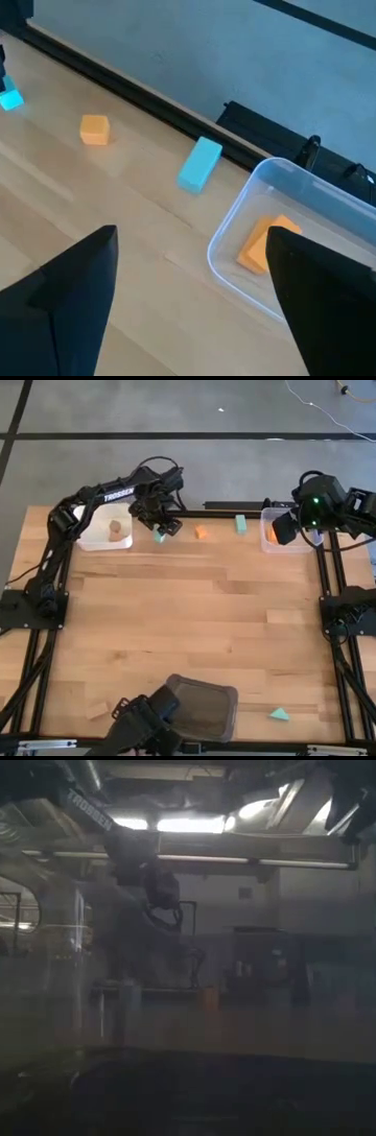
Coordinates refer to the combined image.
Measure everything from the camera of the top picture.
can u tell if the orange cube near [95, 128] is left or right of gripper left
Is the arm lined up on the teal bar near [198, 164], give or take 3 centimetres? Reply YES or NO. NO.
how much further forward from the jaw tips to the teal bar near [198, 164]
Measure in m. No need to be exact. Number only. 0.30
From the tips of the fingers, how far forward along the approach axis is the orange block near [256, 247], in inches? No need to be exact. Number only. 9
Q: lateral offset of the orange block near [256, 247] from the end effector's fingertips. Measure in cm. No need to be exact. right 10
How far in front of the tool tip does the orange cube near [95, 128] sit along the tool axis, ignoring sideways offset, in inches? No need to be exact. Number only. 13
